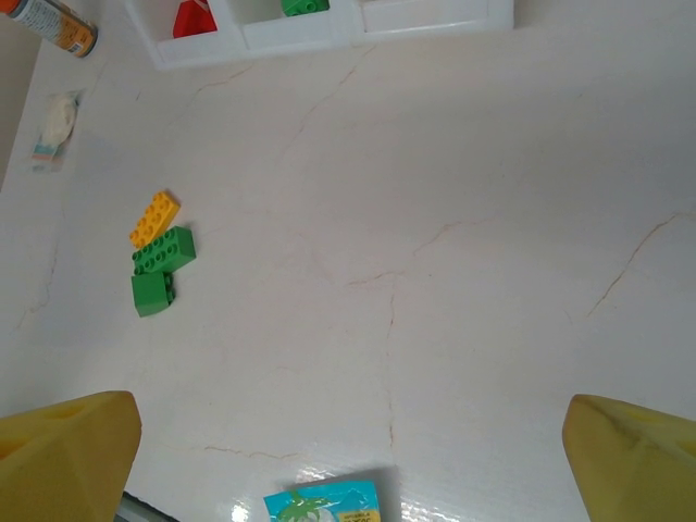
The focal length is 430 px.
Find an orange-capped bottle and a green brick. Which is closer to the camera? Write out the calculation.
Orange-capped bottle: pixel (49, 19), depth ≈ 54.1 cm
Green brick: pixel (170, 250), depth ≈ 40.1 cm
Depths: 40.1 < 54.1
Closer: green brick
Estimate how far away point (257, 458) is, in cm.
33.4
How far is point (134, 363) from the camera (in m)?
0.423
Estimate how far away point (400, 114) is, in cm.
33.1
